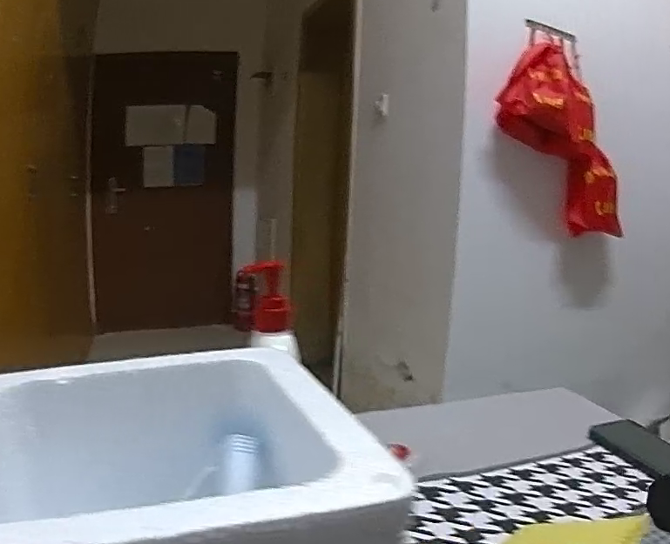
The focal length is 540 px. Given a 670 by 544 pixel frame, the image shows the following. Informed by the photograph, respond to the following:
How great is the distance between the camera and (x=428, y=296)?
161.9 centimetres

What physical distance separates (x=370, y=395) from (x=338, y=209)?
37.23 inches

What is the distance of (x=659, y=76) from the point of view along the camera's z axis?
1.649 meters

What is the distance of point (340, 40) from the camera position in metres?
2.569

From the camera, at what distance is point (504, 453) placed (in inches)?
20.30

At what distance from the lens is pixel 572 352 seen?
66.02 inches

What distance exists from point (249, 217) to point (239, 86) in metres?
0.987

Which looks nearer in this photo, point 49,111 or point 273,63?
point 49,111

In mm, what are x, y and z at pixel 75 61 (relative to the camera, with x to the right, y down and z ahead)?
(-1426, -1273, 2633)

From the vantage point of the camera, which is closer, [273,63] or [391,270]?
[391,270]

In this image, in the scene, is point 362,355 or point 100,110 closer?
point 362,355

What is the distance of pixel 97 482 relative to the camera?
0.265 metres

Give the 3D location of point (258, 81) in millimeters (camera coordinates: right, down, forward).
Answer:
(-542, -1410, 3717)

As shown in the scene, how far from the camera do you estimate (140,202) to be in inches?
143.11

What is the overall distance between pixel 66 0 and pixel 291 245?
180.0cm

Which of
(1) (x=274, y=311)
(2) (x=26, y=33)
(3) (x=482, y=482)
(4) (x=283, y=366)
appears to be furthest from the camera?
(2) (x=26, y=33)

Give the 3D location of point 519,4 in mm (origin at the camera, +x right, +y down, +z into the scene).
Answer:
(538, -843, 1423)

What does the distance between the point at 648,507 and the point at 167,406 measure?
23.9cm

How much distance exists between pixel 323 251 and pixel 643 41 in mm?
1924

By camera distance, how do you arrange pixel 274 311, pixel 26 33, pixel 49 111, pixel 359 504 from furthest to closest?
pixel 49 111, pixel 26 33, pixel 274 311, pixel 359 504

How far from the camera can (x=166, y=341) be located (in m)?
3.474

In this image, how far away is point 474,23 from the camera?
138.8cm

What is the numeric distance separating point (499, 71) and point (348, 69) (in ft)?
3.058
